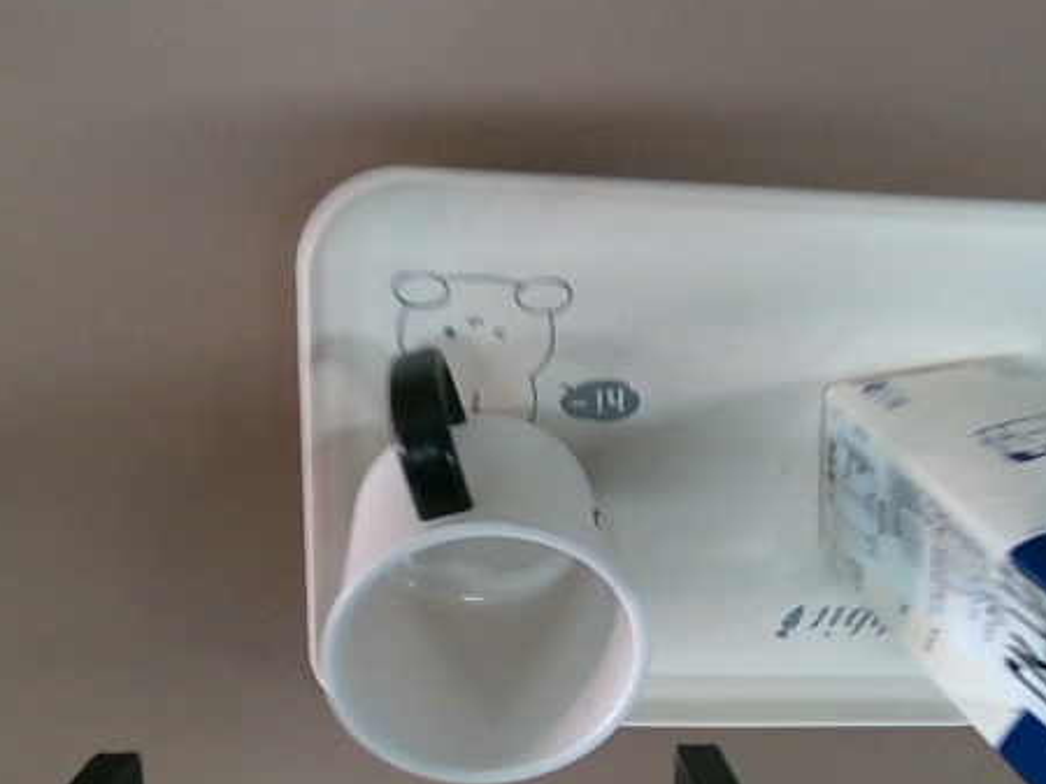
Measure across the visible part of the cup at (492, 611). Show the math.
Physical size ≈ 11.8 cm
Endpoints: (450, 781), (538, 429)
Size in pixels = sqrt((538 - 450)^2 + (781 - 429)^2) = 363 px
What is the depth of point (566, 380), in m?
0.318
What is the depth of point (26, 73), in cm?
27.0
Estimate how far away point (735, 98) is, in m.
0.281
